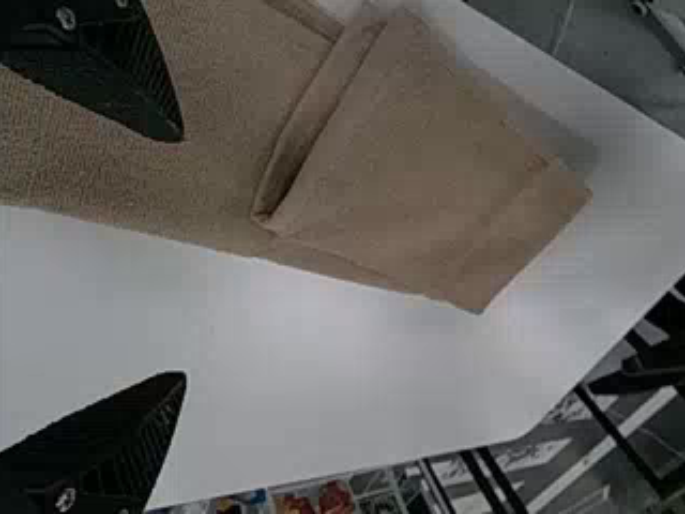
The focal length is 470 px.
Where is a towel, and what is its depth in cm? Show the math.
Pixel: (409, 185)
Edge pixels: (349, 262), (492, 83)
Span in pixels = sqrt((492 - 349)**2 + (262 - 83)**2) = 229 px
Real span ~ 17.8 cm
Depth = focal length * real span / span in pixels = 470 * 17.8 / 229 = 36.5 cm
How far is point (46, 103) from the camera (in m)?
0.233
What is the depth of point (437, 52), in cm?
30.6
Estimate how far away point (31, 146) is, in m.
0.238
